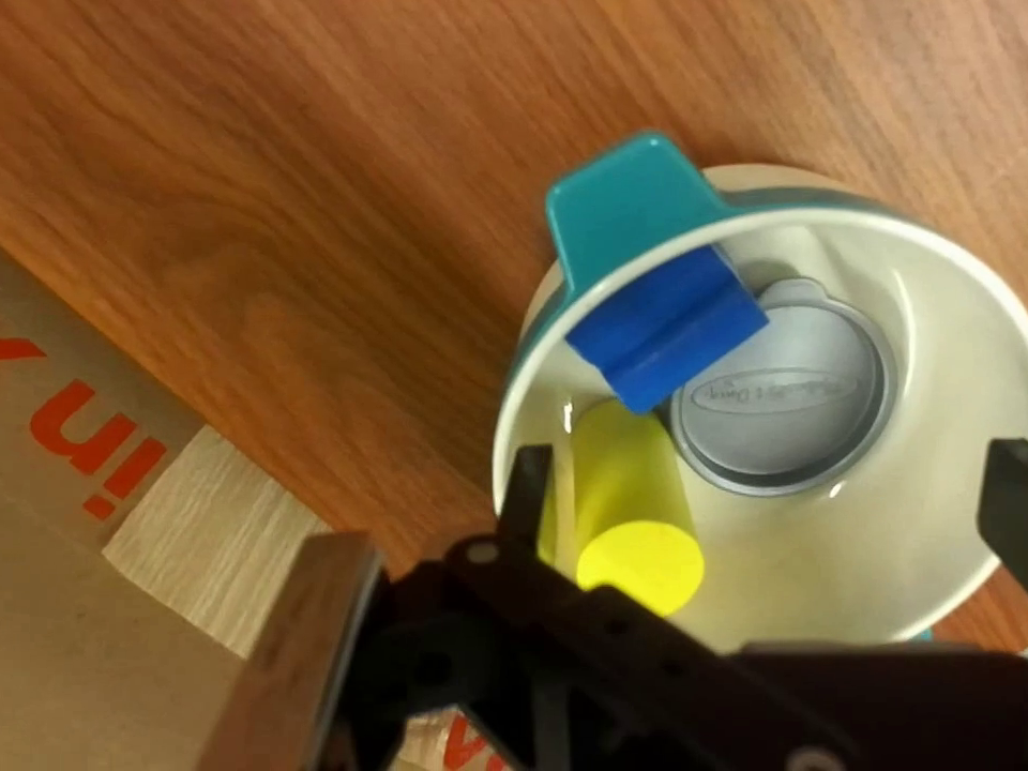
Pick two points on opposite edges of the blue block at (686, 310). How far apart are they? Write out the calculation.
Physical span ≈ 3.8 cm
Endpoints: (602, 374), (735, 275)
Span in pixels = √((735 − 602)² + (374 − 275)²) = 166 px
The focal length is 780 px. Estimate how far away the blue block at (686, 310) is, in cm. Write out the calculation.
Depth = focal length × physical span / span in pixels = 780 × 3.8 / 166 = 17.9 cm
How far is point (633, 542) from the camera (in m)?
0.177
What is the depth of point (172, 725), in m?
0.210
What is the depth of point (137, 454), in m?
0.236
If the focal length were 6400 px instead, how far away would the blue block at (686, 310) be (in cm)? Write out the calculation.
Depth = focal length × physical span / span in pixels = 6400 × 3.8 / 166 = 146.5 cm
